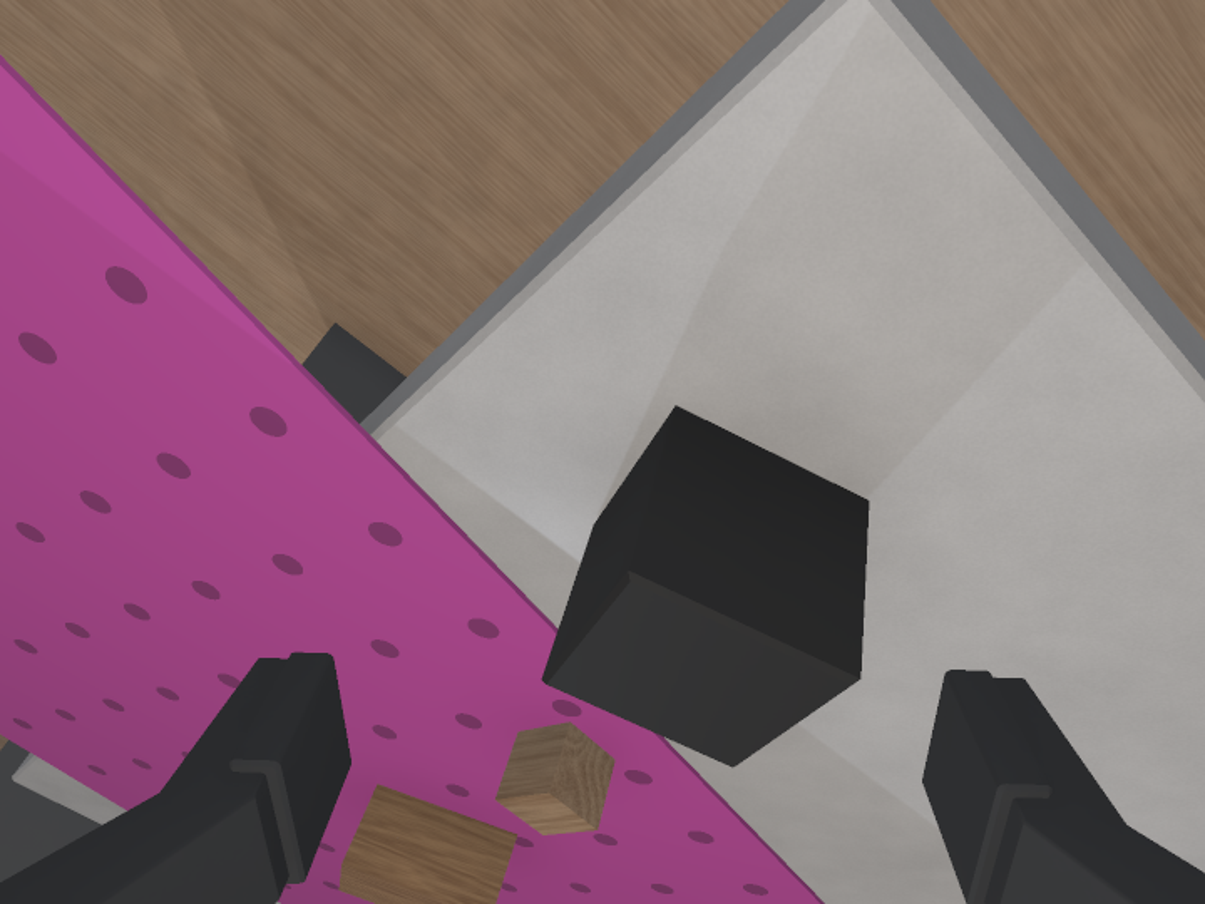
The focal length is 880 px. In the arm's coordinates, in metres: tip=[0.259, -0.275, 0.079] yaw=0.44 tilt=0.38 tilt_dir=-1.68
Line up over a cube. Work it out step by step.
Cube: at (717, 595)
Where the gripper would land: (725, 346)
Error right in the image ≈ 0.008 m
Error up in the image ≈ -0.024 m
Image right, in the arm's axes = (cos(yaw), sin(yaw)) = (cos(0.44), sin(0.44)) = (0.905, 0.426)
Image up, in the arm's axes = (-sin(yaw), cos(yaw)) = (-0.426, 0.905)
Move = error right × image right + error up × image up = 0.008 × (0.905, 0.426) + (-0.024) × (-0.426, 0.905) = (0.017, -0.018) m
Target = tip + move = (0.259, -0.275) + (0.017, -0.018) = (0.276, -0.293) m
Length of the move = √(0.017² + (-0.018)²) = 0.025 m
Lined up before the move (within 0.02 m)? 0.025 ≥ 0.02, so no
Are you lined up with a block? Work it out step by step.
Block: at (556, 779)
Where the gripper would land: (725, 346)
Error right in the image ≈ -0.040 m
Error up in the image ≈ -0.172 m
Image right, in the arm's axes = (cos(yaw), sin(yaw)) = (cos(0.44), sin(0.44)) = (0.905, 0.426)
Image up, in the arm's axes = (-sin(yaw), cos(yaw)) = (-0.426, 0.905)
Move = error right × image right + error up × image up = -0.040 × (0.905, 0.426) + (-0.172) × (-0.426, 0.905) = (0.037, -0.173) m
Target = tip + move = (0.259, -0.275) + (0.037, -0.173) = (0.296, -0.448) m
Length of the move = √(0.037² + (-0.173)²) = 0.177 m
Lined up (within 0.02 m)? 0.177 ≥ 0.02, so no
